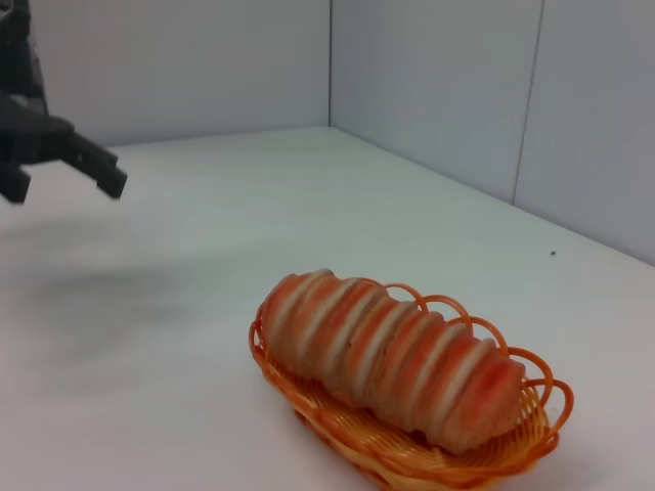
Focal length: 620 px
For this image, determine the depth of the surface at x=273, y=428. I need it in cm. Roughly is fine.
around 33 cm
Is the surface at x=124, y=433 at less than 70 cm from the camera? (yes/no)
yes
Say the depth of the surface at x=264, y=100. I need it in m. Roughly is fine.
around 0.91 m
